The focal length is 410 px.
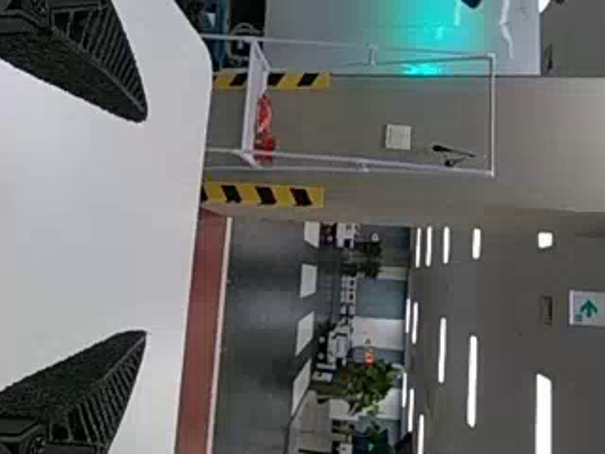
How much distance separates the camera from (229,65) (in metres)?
2.33

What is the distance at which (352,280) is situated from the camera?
41.562ft

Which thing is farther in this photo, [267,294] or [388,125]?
[267,294]

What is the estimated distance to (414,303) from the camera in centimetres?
1132.4

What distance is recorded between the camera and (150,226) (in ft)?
1.48

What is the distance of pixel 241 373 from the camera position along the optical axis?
142.86 inches

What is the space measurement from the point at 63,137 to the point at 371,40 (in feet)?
7.22

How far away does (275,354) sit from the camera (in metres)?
5.00

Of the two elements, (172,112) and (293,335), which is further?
(293,335)

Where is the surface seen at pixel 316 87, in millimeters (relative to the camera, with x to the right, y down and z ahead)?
(77, -744, 2187)

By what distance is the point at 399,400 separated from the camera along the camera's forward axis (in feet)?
36.85

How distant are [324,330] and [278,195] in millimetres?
8773

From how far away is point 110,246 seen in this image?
38.6 cm

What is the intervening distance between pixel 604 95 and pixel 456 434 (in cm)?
630.1

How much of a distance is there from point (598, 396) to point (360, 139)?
248.6 cm

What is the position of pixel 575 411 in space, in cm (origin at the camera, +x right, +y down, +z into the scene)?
(208.7, 141.0, 306.0)

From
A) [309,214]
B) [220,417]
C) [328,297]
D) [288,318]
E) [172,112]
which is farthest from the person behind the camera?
[328,297]

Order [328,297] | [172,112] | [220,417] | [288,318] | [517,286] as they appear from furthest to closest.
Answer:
[328,297]
[288,318]
[517,286]
[220,417]
[172,112]

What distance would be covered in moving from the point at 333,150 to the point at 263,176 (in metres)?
0.39

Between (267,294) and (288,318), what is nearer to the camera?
(267,294)

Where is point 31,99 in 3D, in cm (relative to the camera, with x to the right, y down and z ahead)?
(-19.2, -9.0, 29.0)

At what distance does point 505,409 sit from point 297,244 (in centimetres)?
342.2

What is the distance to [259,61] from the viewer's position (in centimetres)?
201.0
